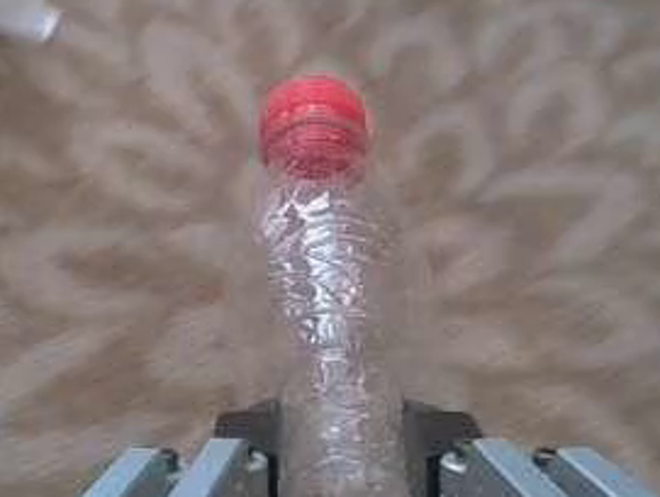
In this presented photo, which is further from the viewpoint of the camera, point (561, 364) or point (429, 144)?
point (429, 144)

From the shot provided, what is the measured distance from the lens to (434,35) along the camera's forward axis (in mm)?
399

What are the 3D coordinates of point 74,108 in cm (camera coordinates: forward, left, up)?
(33.3, 9.1, 5.0)

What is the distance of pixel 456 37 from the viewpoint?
1.318ft

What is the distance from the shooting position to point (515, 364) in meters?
0.300

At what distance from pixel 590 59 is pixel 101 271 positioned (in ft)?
0.768

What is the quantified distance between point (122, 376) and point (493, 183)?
0.504ft

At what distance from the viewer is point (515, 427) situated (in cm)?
28.5

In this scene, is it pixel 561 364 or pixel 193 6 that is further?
pixel 193 6

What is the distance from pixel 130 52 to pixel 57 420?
158 millimetres

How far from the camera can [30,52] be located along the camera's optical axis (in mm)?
347

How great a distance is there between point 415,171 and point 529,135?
0.055 m

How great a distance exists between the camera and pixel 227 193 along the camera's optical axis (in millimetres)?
319

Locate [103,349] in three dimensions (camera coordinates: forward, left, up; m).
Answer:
(0.271, 0.065, -0.029)

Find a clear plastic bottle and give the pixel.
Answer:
(330, 293)

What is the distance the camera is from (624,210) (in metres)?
0.351

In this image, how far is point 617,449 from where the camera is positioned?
287mm
